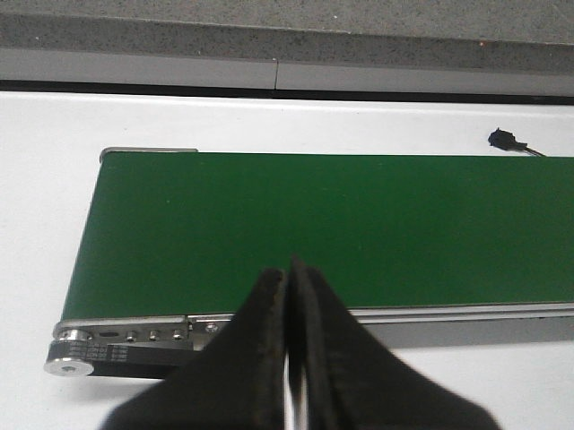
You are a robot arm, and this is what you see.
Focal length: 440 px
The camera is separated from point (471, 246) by 34.9cm.
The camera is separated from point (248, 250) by 32.5cm.
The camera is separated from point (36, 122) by 48.0cm.
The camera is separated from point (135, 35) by 47.2cm.
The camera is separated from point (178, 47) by 48.7cm.
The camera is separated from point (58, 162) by 44.5cm.
